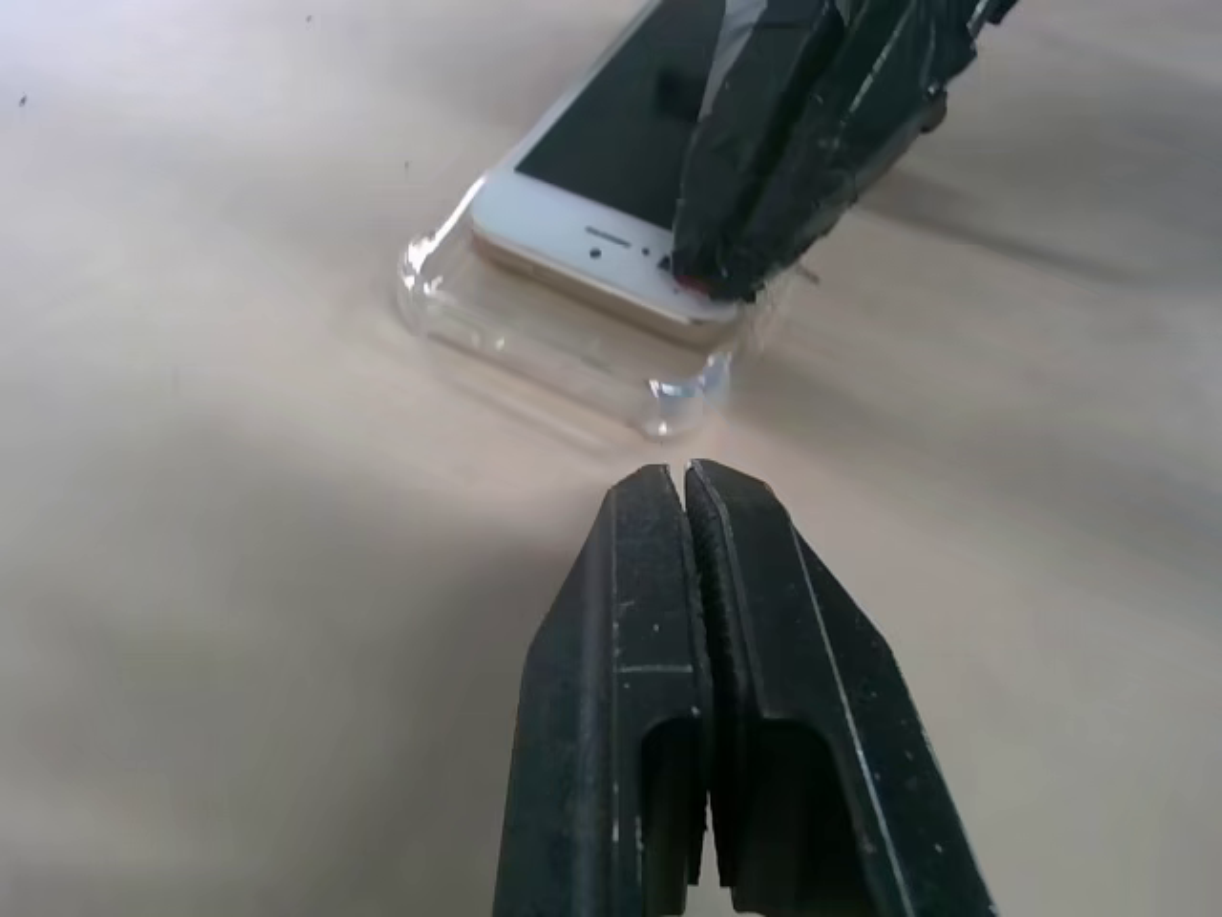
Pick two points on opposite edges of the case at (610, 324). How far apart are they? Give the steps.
Actual size ≈ 5.9 cm
Endpoints: (402, 259), (732, 362)
Size in pixels = √((732 − 402)² + (362 − 259)²) = 346 px
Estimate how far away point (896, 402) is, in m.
0.121
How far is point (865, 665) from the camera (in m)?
0.061
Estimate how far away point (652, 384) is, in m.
0.115
